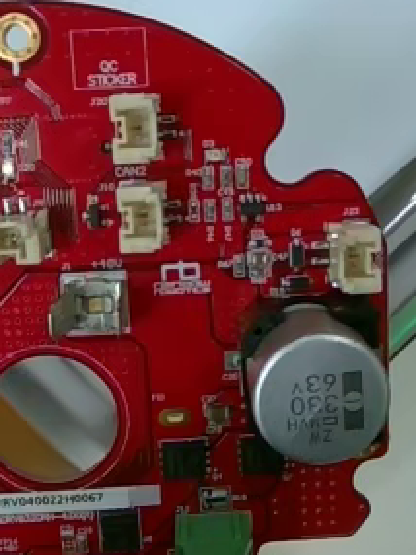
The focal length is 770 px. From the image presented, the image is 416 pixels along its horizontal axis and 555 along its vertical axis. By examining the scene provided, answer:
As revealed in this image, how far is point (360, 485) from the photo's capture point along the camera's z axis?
262 millimetres

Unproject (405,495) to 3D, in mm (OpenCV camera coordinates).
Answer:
(68, 75, 264)

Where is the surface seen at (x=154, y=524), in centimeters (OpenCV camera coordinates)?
(-0.8, 3.5, 11.2)

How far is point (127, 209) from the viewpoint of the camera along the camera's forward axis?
98mm

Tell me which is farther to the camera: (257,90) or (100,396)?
(100,396)

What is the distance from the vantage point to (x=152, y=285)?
0.340 ft

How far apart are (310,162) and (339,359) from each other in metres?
0.15

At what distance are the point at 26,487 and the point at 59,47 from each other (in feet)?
0.20

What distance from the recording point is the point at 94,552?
0.11m

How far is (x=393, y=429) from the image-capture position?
0.849 feet

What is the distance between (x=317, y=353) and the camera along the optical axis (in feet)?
0.30

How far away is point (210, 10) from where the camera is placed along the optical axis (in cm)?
22.6

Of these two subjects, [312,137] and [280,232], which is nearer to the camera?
[280,232]

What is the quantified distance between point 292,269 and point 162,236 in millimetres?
18

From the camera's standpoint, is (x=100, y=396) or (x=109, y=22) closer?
(x=109, y=22)

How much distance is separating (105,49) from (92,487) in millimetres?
60

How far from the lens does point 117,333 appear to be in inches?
4.10

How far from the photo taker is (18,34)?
0.09m

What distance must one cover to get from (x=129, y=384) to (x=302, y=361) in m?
0.03

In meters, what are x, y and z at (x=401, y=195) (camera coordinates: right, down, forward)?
(0.061, -0.026, 0.240)

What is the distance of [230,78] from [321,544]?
206mm
